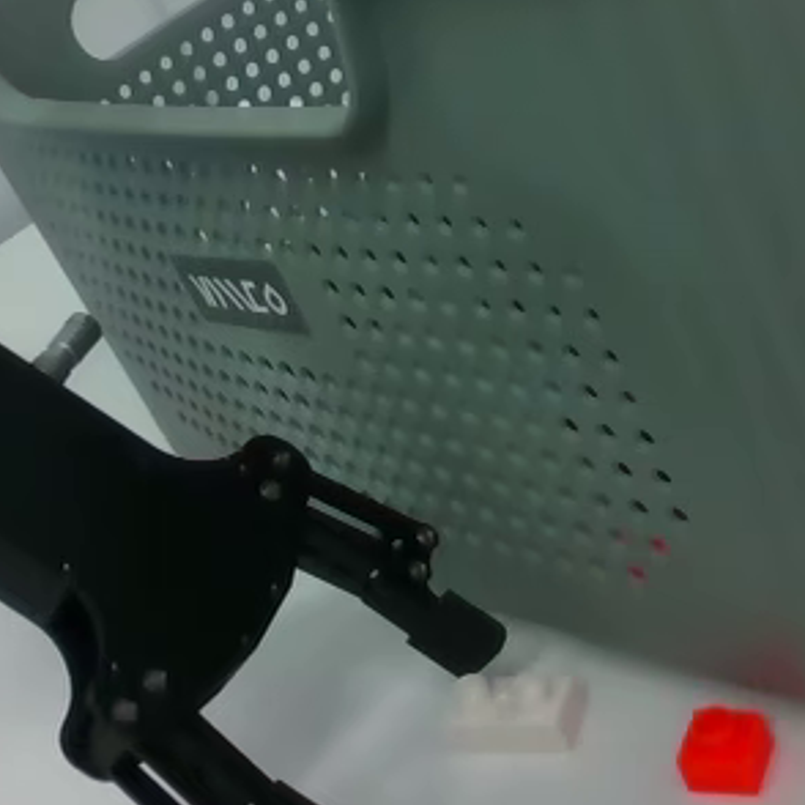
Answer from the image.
(1) Would moving the gripper leftward in the image take it from the small white block at [521, 713] toward the small red block at [726, 748]? Answer in JSON.
Solution: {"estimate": "no"}
(2) With a horizontal ruler's zero at the left edge of the photo, which has the smaller reading, the small white block at [521, 713] or the small red block at [726, 748]? Answer in JSON.
Solution: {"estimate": "the small white block"}
(3) Which border of the frame, left or right, lies furthest from the grey-green storage bin at [666, 187]? Answer in JSON.
Solution: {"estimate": "left"}
